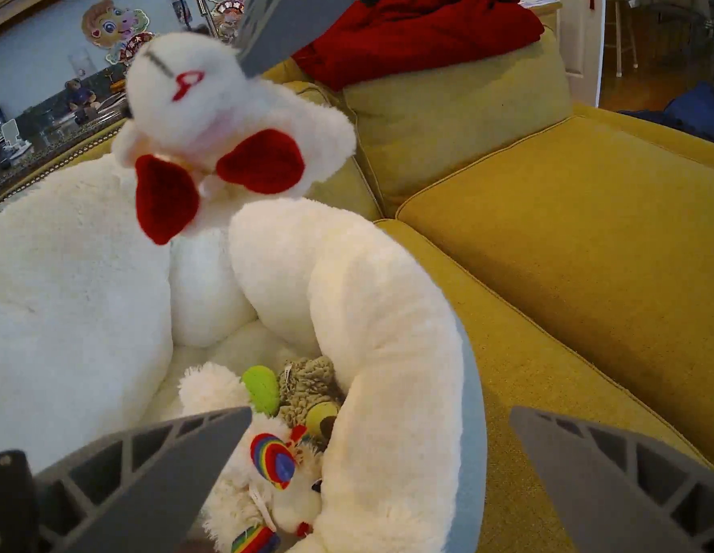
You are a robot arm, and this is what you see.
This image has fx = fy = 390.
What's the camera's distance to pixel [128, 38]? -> I'd estimate 1614 millimetres.
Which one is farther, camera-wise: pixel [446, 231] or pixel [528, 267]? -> Pixel [446, 231].
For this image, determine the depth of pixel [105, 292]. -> 294 millimetres from the camera.
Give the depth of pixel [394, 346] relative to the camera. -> It's about 263 millimetres away.
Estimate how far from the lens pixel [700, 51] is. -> 2673 millimetres.
